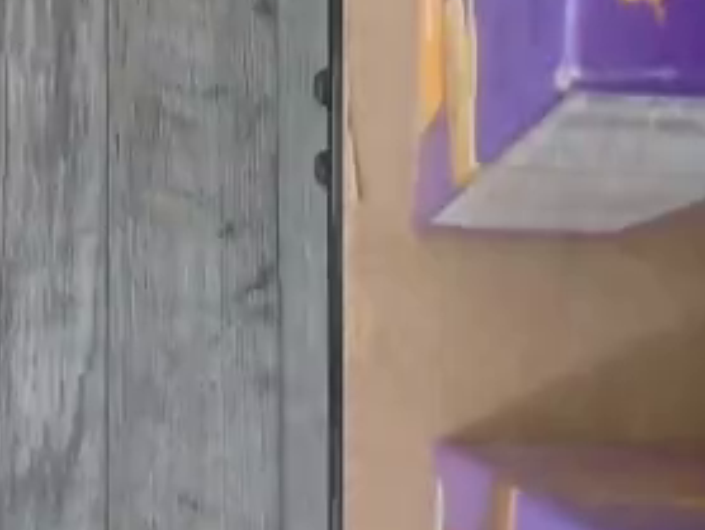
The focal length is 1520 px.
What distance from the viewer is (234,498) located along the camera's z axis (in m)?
0.414

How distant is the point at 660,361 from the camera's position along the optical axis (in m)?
0.349

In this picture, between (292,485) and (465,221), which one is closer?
(465,221)

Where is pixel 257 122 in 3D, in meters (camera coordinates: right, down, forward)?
(-0.026, -0.039, 0.420)

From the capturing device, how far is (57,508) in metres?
0.411

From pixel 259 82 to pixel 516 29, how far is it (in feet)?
0.799

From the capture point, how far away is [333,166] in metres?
0.358

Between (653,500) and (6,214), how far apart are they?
10.08 inches

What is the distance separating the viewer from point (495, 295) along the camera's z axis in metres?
0.350

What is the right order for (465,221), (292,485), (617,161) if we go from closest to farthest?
(617,161)
(465,221)
(292,485)

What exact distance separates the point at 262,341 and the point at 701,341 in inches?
4.89

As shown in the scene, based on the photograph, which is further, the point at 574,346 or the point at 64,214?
the point at 64,214

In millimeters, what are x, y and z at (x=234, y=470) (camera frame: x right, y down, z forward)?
(-32, 56, 414)

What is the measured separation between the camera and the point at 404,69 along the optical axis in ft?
1.158

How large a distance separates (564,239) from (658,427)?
48mm

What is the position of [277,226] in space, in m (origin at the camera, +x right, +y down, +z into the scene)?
(-0.021, -0.010, 0.418)

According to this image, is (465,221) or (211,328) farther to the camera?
(211,328)

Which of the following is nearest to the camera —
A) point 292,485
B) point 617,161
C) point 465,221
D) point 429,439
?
point 617,161

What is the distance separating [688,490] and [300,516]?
210 mm

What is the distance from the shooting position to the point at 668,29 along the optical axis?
0.496 ft

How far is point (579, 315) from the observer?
0.349 metres

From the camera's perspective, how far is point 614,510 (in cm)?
19.1

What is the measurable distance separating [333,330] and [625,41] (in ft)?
0.690
